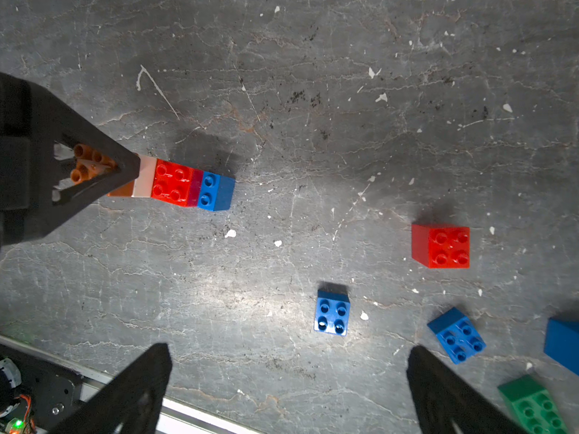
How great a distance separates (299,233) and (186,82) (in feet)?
0.62

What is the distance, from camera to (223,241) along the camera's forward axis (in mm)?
262

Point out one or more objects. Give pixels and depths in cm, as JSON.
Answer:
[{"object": "red brick", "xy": [440, 246], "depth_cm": 19.8}, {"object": "green brick", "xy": [532, 408], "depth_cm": 21.4}]

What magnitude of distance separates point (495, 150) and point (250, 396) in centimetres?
34.0

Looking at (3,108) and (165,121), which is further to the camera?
(165,121)

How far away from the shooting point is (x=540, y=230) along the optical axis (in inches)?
8.79

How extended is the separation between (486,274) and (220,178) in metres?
0.26

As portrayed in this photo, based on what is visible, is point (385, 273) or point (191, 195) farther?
point (385, 273)

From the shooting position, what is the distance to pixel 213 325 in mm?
269

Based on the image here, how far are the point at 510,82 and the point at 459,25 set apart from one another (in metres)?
0.07

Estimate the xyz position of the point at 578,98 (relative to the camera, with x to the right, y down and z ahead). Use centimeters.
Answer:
(25.7, -9.8, 21.3)

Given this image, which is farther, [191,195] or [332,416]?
[332,416]

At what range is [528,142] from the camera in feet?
0.72

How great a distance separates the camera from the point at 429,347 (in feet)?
0.79

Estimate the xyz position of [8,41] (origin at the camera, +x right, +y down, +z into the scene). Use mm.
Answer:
(-321, -188, 282)

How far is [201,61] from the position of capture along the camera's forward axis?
255mm

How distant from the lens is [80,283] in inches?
11.29

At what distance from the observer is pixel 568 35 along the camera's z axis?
212 mm
